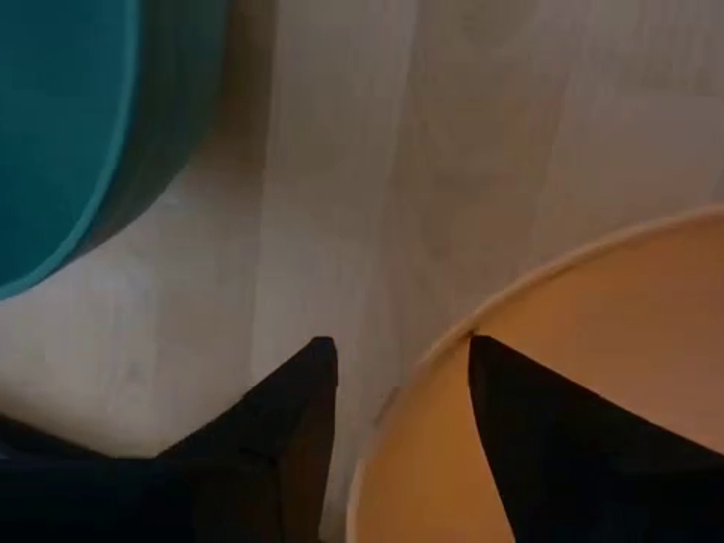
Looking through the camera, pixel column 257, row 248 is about 18 cm away.
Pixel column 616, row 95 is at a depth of 13 cm.
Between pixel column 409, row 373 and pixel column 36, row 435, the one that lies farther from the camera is pixel column 36, row 435.
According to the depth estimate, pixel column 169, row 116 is 11 cm from the camera.
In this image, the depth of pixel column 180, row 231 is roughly 18 cm.
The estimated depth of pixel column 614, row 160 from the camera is 13 cm.
